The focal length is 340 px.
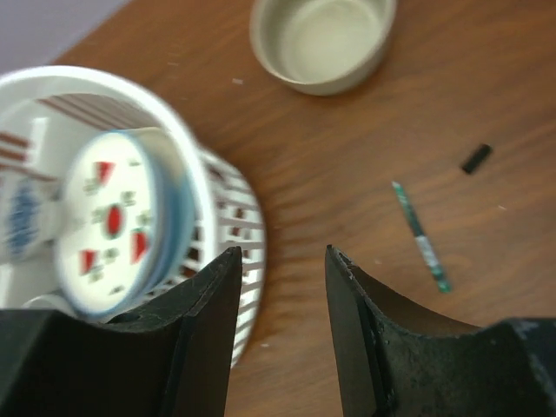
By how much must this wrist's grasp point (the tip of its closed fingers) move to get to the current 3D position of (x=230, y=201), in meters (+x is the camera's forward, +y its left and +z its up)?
(0.212, 0.056, 0.030)

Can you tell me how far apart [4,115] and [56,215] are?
125 mm

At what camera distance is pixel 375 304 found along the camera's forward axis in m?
0.087

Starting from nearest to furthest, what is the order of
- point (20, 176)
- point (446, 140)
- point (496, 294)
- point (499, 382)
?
point (499, 382) < point (496, 294) < point (446, 140) < point (20, 176)

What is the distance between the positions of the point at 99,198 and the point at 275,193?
0.213 m

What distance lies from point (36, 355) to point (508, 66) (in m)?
0.419

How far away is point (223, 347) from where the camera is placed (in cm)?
11.0

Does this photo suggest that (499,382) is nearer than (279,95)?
Yes

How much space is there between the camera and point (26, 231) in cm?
37.3

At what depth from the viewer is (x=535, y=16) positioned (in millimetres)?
328

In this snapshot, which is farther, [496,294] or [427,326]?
[496,294]

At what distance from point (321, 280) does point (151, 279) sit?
0.594 ft

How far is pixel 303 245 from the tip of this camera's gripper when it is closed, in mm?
245

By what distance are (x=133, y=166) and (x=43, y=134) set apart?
141mm

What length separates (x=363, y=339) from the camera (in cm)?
7.7

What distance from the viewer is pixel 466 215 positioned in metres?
0.337

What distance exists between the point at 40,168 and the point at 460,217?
1.593ft

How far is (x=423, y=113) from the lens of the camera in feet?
1.173

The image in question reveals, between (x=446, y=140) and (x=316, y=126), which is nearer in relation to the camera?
(x=446, y=140)

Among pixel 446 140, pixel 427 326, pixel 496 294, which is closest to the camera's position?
pixel 427 326

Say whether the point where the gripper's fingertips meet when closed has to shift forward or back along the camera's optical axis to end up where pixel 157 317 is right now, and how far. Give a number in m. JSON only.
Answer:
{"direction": "back", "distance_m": 0.073}

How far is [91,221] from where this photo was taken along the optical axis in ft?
1.360

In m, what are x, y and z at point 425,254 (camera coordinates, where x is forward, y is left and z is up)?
(0.342, -0.141, -0.040)

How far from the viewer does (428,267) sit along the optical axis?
13.60 inches

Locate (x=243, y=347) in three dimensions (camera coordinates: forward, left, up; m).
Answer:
(0.394, 0.048, -0.154)

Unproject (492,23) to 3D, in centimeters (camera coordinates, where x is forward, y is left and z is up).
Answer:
(34.1, -20.9, 19.2)

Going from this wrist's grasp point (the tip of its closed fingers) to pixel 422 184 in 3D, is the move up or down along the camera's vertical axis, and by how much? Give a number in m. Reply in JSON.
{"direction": "up", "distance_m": 0.048}
